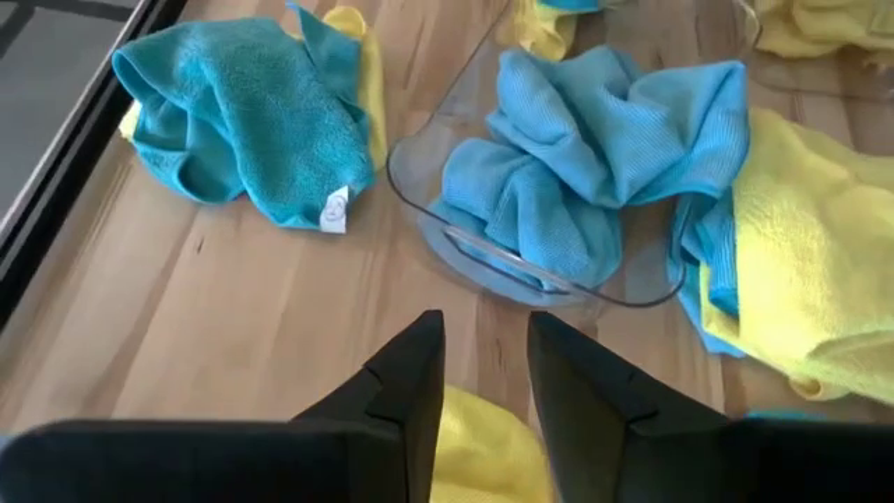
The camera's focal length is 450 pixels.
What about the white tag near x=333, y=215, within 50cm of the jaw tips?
yep

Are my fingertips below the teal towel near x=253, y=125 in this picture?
Yep.

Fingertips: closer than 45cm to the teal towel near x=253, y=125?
yep

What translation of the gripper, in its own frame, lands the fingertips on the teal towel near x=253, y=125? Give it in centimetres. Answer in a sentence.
It's 15.5cm left, 3.3cm up and 24.5cm forward.

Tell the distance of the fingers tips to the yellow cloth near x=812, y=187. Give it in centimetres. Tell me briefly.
roughly 29.5cm

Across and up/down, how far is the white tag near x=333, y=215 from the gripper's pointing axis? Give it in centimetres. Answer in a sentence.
It's 9.6cm left and 3.0cm down.

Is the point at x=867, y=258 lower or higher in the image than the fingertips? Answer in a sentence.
The point at x=867, y=258 is higher in the image.

